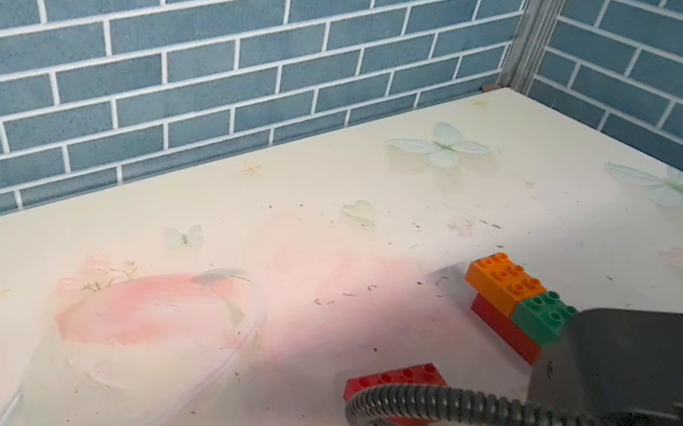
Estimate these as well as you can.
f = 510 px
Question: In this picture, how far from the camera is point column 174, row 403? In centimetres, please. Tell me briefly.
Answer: About 36.1cm.

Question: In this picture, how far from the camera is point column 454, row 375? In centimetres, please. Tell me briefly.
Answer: Close to 44.0cm.

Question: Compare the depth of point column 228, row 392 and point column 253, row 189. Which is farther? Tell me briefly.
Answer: That's point column 253, row 189.

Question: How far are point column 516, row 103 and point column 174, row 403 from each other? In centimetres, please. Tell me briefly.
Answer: Close to 64.7cm.

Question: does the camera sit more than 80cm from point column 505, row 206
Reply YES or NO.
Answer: NO

